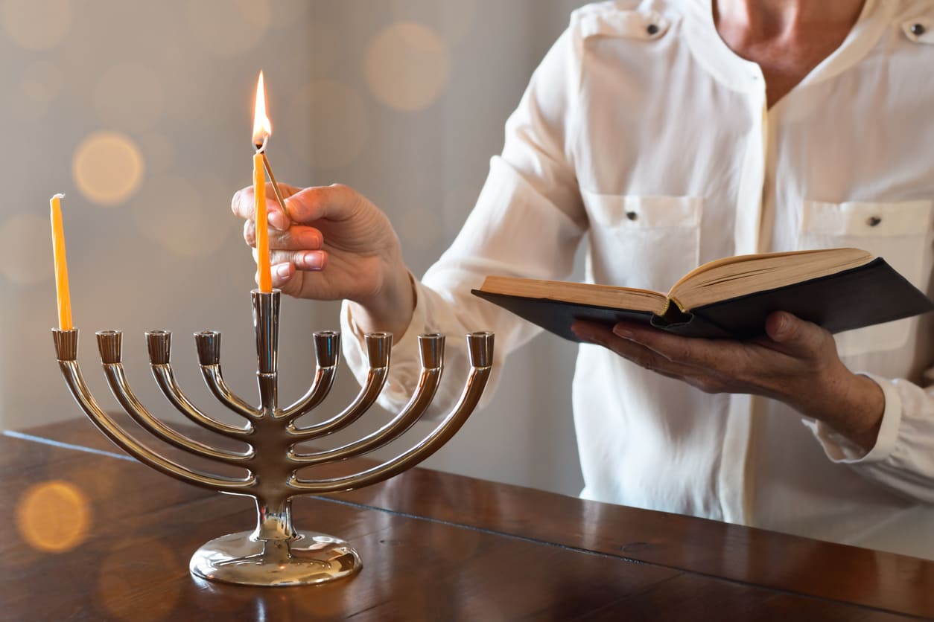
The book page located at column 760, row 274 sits 828 millimetres from the camera.
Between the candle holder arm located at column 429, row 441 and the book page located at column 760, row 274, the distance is 207 millimetres.
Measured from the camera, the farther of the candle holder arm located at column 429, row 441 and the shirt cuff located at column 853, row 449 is the shirt cuff.
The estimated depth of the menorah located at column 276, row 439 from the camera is 814 millimetres.
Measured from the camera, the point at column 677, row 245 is 1217 millimetres away.
